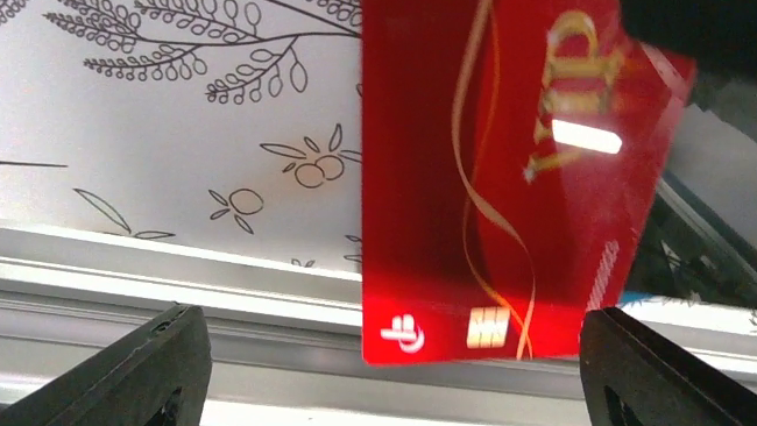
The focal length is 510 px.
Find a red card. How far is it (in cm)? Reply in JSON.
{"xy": [524, 106], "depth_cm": 8.3}
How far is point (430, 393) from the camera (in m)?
0.122
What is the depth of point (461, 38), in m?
0.078
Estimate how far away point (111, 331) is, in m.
0.105
